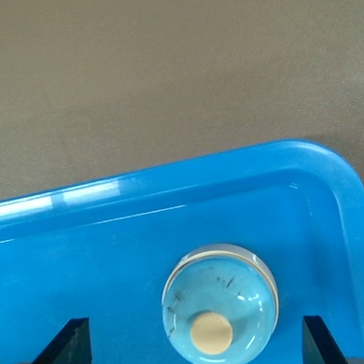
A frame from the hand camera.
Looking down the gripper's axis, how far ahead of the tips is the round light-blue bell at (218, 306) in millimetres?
around 6 millimeters
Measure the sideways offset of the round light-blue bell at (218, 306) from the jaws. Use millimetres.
10 millimeters right
